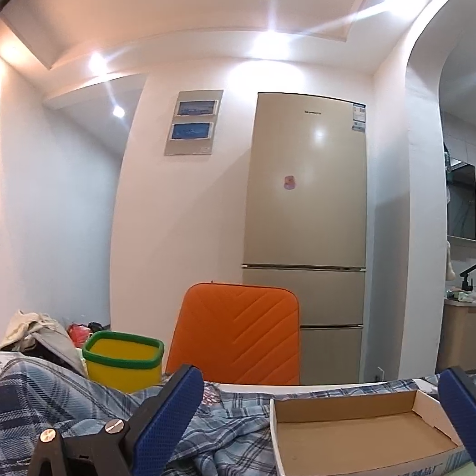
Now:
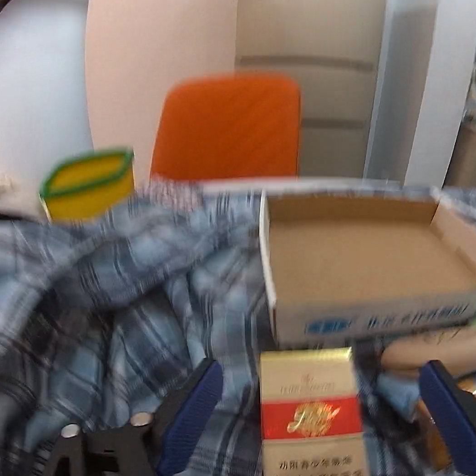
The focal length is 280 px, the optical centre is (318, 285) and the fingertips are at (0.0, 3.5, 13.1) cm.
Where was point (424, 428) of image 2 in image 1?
out of view
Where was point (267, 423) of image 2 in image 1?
out of view
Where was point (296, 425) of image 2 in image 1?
out of view
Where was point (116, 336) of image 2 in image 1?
out of view
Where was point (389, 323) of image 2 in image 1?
out of view
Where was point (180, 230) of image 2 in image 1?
[205, 422]
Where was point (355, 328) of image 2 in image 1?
out of view
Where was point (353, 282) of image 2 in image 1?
[345, 463]
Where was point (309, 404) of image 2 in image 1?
out of view
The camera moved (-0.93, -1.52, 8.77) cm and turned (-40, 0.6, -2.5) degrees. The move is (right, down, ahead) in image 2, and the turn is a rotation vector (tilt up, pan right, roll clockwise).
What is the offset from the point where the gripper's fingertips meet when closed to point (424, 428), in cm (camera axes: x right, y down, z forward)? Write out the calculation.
Match in image 1: out of view, so can't triangulate
Estimated depth ~ 13.8 cm
Right of the camera ~ 6.1 cm
Down from the camera ~ 8.3 cm
Offset = (right, down, depth) - fingertips = (6.1, 8.3, 13.8) - (0.0, 3.5, 13.1) = (6.1, 4.8, 0.7) cm
Would the fingertips close on that exact spot? no
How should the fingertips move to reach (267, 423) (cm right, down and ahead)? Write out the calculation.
Match in image 1: out of view, so can't triangulate
Estimated depth ~ 13.6 cm
Right of the camera ~ -2.7 cm
Down from the camera ~ 7.4 cm
Offset = (right, down, depth) - fingertips = (-2.7, 7.4, 13.6) - (0.0, 3.5, 13.1) = (-2.7, 3.9, 0.5) cm
Would the fingertips close on that exact spot? no
